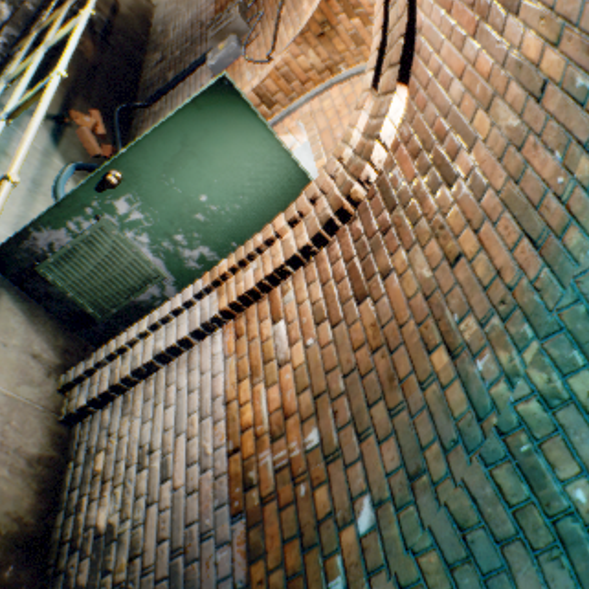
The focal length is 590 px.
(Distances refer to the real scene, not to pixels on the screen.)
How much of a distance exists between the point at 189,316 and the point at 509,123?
92.3 inches

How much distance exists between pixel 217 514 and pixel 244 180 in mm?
2043

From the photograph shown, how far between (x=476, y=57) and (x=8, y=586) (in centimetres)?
339

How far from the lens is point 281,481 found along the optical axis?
2.68 m

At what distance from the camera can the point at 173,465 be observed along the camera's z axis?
10.7 ft

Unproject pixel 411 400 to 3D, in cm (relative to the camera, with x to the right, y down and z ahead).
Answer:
(48, 41, 232)

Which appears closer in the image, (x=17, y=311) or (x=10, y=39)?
(x=17, y=311)

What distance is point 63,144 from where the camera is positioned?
579cm

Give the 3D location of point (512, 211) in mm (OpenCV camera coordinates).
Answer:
(784, -298, 1997)

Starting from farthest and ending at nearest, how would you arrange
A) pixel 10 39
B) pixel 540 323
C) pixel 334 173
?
1. pixel 10 39
2. pixel 334 173
3. pixel 540 323

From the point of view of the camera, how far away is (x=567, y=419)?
184cm

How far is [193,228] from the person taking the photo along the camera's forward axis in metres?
4.09

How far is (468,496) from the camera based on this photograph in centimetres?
197

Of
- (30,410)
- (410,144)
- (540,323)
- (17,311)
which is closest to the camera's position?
(540,323)

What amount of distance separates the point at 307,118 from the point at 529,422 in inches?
136

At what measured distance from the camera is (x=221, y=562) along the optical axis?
8.81ft

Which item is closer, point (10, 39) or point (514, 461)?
point (514, 461)

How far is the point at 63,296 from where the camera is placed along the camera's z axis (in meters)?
4.40

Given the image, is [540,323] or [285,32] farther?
[285,32]

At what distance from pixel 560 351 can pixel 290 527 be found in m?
1.35

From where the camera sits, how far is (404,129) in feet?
9.66

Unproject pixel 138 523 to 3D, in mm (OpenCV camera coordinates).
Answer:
(-757, 1137, 3179)

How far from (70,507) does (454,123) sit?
9.82ft
